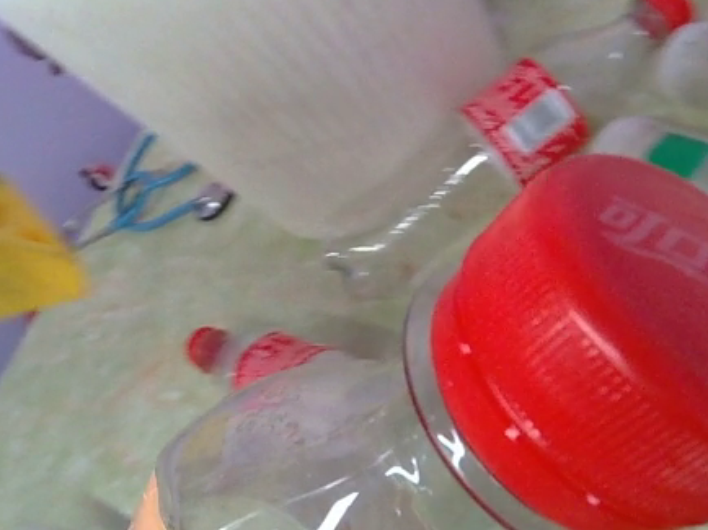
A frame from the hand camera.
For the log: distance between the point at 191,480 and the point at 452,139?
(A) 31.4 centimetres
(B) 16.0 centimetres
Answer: (A) 31.4 centimetres
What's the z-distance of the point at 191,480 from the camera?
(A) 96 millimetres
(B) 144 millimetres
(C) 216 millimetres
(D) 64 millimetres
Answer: (A) 96 millimetres
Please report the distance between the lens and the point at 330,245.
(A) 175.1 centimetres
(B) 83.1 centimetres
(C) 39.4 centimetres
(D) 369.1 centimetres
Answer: (C) 39.4 centimetres
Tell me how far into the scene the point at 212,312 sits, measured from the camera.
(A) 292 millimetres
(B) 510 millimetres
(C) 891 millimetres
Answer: (B) 510 millimetres
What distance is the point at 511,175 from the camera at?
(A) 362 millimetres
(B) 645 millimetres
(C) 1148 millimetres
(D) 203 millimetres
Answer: (A) 362 millimetres
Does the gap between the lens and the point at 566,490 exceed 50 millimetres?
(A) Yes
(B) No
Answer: (A) Yes
